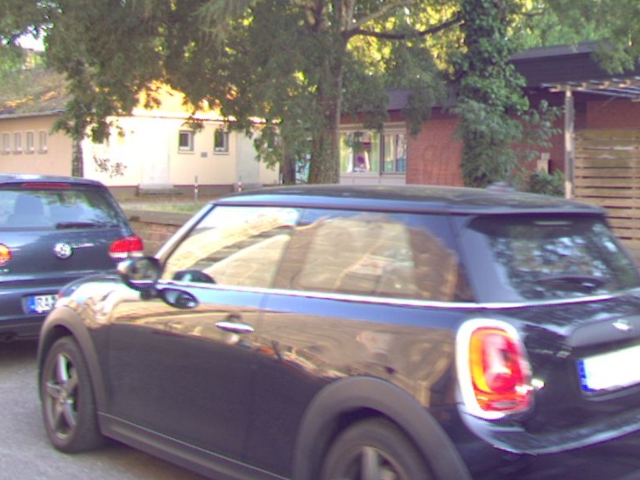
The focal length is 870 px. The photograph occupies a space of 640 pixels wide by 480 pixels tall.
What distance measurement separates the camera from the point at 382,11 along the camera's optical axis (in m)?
23.1

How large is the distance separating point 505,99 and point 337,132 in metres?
5.19

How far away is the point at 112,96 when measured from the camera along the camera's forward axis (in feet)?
50.2

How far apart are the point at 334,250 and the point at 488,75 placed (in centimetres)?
887

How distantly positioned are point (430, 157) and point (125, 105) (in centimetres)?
1429

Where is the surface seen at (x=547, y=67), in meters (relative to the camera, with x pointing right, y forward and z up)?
(5.28, 19.51, 3.89)

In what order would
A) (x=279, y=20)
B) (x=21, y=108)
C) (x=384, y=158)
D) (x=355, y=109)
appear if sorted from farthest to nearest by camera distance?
(x=21, y=108)
(x=384, y=158)
(x=355, y=109)
(x=279, y=20)

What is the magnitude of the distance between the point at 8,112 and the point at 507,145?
3010 cm

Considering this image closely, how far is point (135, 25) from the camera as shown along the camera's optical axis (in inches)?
574

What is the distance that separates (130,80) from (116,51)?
49cm

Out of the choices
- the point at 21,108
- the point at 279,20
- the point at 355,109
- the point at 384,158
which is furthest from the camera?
the point at 21,108

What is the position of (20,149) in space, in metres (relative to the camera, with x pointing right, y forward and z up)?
(-11.78, 37.64, 3.69)

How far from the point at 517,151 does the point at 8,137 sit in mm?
30234

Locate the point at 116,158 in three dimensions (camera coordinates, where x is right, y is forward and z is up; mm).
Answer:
(-7434, 34376, 3074)

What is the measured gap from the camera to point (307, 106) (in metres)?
13.3

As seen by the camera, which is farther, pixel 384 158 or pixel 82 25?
pixel 384 158

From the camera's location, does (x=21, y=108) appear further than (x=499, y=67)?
Yes

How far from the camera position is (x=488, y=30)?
44.2ft

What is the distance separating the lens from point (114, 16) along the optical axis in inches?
542

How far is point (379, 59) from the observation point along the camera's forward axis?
24.9 metres

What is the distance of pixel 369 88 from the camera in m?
20.8

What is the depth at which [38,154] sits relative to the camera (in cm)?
3623
